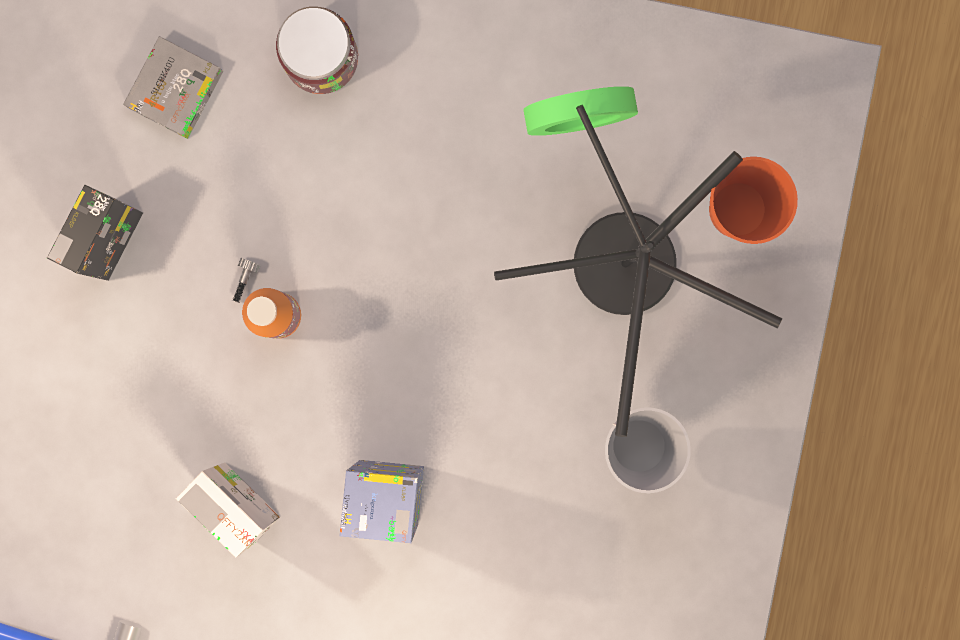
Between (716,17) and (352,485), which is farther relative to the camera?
(716,17)

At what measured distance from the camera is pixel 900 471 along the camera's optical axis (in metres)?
2.659

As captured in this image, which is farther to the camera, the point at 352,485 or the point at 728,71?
the point at 728,71

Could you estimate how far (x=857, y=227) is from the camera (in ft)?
8.754

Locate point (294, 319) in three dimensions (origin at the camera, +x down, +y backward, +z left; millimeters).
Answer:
(-1, -1937, 201)

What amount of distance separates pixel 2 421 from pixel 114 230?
0.879ft

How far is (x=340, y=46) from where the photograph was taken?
6.281 feet

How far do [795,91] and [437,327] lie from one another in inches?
18.95

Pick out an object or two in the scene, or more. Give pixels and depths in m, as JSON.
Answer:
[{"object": "cup", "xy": [648, 451], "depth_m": 1.910}, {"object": "bolt", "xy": [245, 276], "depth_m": 1.988}]

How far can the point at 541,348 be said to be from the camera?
2003 millimetres

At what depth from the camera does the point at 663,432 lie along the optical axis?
1.898m

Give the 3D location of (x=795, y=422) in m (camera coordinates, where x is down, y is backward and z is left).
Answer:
(0.115, -2.001, -0.353)

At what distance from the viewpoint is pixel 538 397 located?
2.001 metres

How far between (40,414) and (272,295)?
0.326m

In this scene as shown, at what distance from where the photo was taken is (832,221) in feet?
6.583

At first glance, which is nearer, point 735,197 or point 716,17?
point 735,197

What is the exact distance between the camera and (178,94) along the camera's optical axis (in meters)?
1.981

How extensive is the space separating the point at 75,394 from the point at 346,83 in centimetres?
46.1
